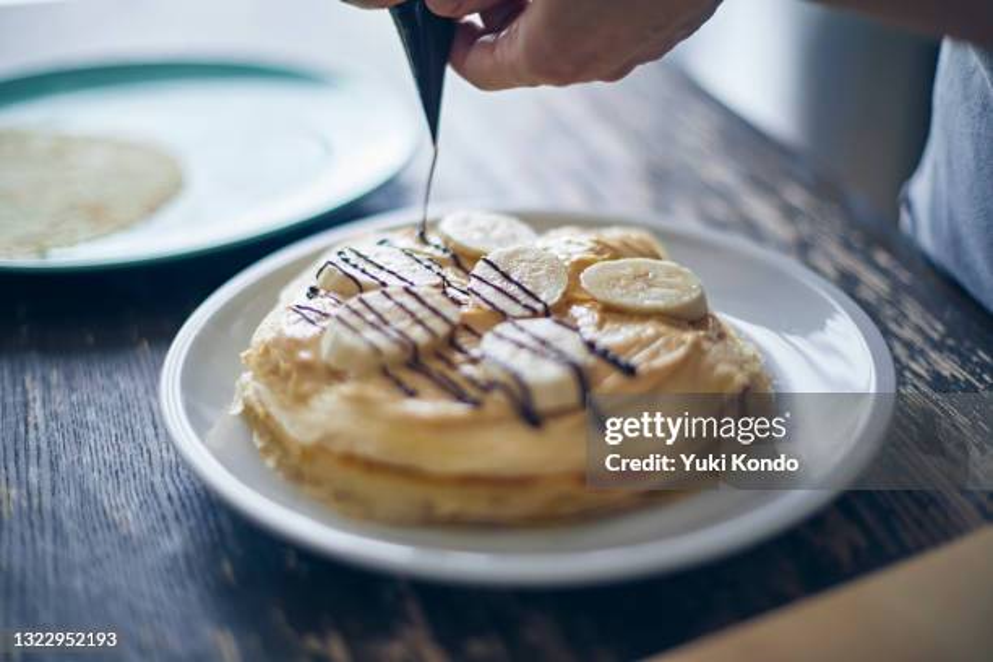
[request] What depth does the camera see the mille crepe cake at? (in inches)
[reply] 18.7
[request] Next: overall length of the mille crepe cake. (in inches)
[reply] 6.4
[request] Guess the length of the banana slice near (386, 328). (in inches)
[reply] 1.9
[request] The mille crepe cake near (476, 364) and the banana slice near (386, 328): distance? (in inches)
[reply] 1.3
